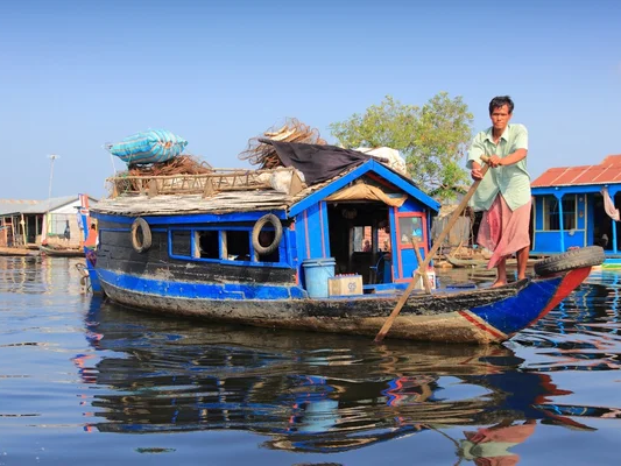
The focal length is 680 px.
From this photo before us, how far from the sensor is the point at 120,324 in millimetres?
10719

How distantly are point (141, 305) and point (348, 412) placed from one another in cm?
749

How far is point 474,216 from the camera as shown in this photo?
27490mm

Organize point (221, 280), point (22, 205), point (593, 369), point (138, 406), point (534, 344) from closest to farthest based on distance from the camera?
1. point (138, 406)
2. point (593, 369)
3. point (534, 344)
4. point (221, 280)
5. point (22, 205)

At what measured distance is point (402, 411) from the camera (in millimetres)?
5236

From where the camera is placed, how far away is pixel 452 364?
23.2 ft

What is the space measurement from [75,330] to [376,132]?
66.0 feet

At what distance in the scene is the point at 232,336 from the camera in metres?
9.44

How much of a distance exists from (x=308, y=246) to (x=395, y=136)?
1953cm

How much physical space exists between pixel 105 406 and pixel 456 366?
3.47 metres

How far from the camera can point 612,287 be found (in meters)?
16.0

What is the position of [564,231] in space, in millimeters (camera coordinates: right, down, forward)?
(8774, -61, 23506)

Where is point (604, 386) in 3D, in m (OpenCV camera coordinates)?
(2.62, 1.37, 6.08)

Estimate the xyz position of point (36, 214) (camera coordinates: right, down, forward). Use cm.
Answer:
(-1617, -107, 3994)

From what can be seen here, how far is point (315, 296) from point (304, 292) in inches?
5.7

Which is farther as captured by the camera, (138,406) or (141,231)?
(141,231)

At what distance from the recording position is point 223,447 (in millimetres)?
4418

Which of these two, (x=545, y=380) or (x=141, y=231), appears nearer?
(x=545, y=380)

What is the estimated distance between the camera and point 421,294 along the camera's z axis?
798cm

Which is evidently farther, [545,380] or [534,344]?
[534,344]

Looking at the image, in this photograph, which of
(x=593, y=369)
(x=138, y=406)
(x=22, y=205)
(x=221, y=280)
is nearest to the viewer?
(x=138, y=406)

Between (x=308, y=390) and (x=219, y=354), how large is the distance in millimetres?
2222

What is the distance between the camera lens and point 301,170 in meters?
9.68
